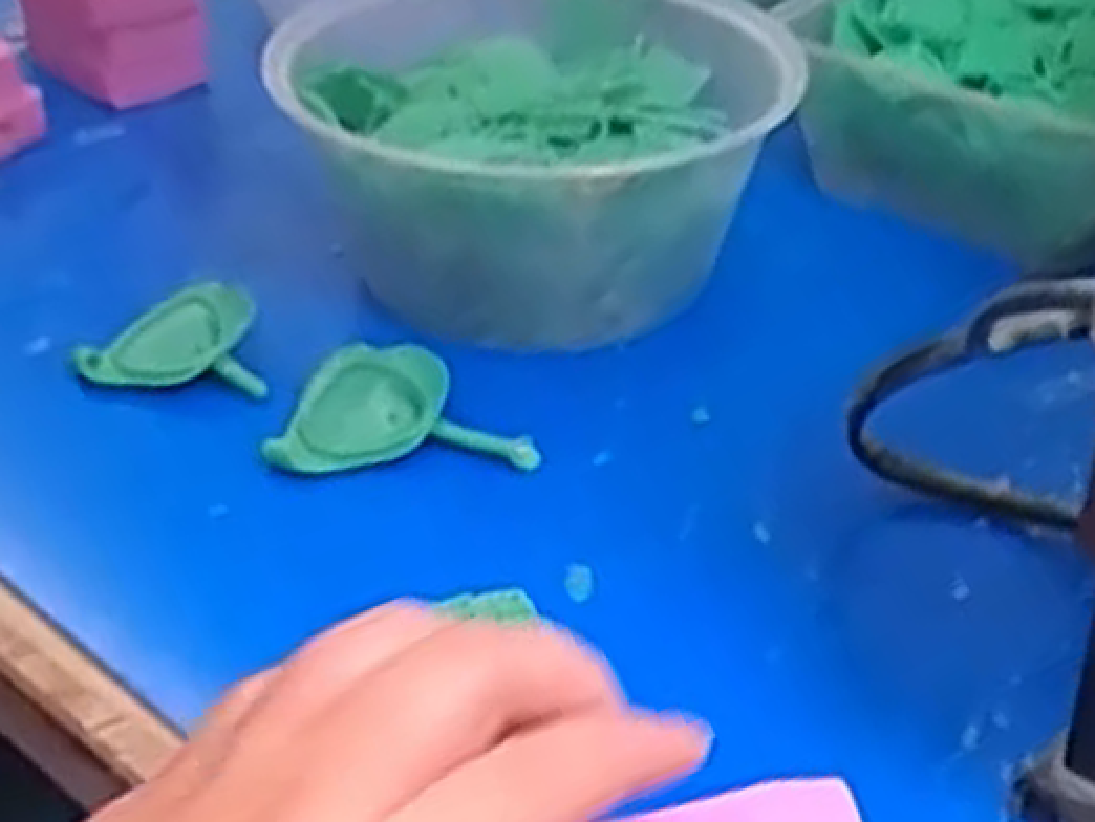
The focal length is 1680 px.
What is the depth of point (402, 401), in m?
0.47
